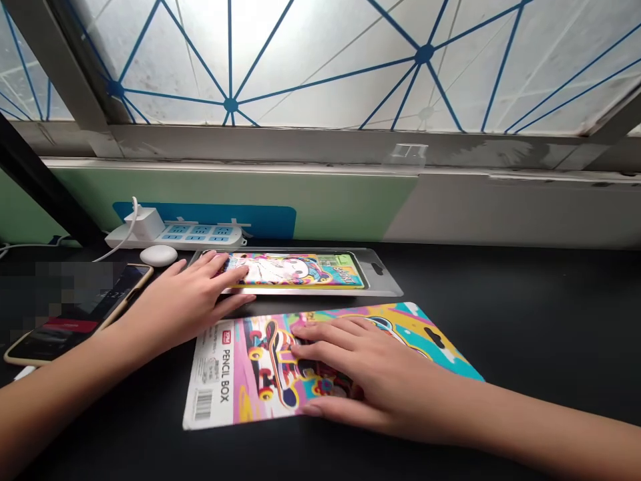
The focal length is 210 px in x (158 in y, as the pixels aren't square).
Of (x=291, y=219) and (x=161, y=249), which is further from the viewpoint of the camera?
(x=291, y=219)

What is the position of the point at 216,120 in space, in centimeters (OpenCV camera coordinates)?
(-16.7, -26.0, 30.9)

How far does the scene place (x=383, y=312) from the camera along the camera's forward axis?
1.004 ft

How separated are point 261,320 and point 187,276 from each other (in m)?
0.12

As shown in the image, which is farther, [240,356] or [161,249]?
[161,249]

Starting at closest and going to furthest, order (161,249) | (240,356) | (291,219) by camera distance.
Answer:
(240,356)
(161,249)
(291,219)

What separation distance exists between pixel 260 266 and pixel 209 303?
4.16 inches

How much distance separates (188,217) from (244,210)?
0.11 meters

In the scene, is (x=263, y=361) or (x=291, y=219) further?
(x=291, y=219)

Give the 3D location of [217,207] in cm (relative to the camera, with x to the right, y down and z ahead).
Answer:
(-19.5, -8.3, 36.8)

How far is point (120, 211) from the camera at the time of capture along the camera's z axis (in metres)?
0.32

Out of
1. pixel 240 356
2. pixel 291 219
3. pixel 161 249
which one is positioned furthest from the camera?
pixel 291 219

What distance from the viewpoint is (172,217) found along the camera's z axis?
357mm

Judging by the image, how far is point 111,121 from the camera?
26.9cm

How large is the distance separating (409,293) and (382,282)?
0.20 meters

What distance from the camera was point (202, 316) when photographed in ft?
0.62

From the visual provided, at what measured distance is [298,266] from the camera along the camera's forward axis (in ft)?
1.01

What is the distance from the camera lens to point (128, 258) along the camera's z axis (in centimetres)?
32.5

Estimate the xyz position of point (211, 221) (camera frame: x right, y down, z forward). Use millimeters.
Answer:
(-214, -50, 381)

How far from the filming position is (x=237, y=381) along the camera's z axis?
0.20 meters

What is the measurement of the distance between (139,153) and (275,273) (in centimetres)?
36.7

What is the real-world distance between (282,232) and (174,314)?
290 mm

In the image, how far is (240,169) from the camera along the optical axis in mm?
344
